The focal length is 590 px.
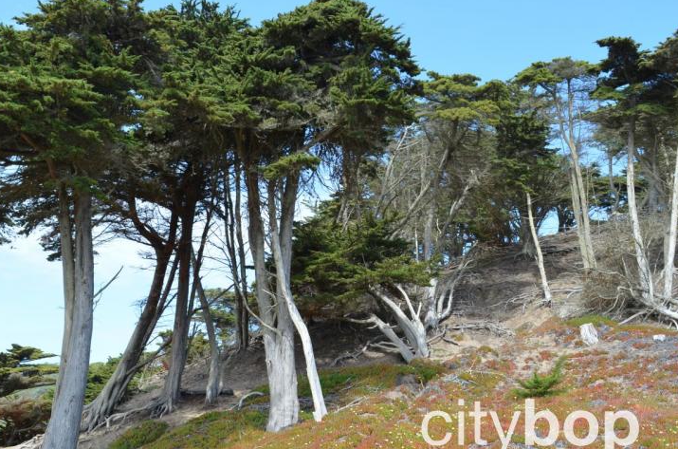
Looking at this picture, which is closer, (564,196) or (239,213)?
(239,213)

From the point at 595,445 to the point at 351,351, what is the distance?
48.0 ft

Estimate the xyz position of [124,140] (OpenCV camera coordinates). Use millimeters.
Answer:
(-5463, -2153, 14592)

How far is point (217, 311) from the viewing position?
3097cm

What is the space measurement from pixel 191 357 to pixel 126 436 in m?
13.2

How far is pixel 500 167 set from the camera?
28440mm

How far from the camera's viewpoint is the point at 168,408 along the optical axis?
70.6ft

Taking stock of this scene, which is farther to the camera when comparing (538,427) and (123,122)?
(123,122)

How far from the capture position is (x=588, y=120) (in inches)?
1042

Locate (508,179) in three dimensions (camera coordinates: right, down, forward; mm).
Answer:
(7918, -2104, 28173)

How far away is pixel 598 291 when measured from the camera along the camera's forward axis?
980 inches

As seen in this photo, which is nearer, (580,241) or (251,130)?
(251,130)

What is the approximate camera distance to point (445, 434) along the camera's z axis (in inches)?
537

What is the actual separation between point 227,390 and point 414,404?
9464 mm

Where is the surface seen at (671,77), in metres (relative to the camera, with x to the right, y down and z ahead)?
(13.20, -5.87, 24.32)

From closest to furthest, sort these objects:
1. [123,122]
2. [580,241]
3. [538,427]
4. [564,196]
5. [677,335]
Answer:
1. [538,427]
2. [123,122]
3. [677,335]
4. [580,241]
5. [564,196]

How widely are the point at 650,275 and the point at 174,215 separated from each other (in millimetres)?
18139

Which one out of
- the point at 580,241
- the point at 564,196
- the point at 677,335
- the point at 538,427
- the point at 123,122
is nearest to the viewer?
the point at 538,427

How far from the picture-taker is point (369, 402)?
1696cm

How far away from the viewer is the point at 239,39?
18575mm

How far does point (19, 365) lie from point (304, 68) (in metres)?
18.5

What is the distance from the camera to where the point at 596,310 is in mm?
24886

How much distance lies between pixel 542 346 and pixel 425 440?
965 cm
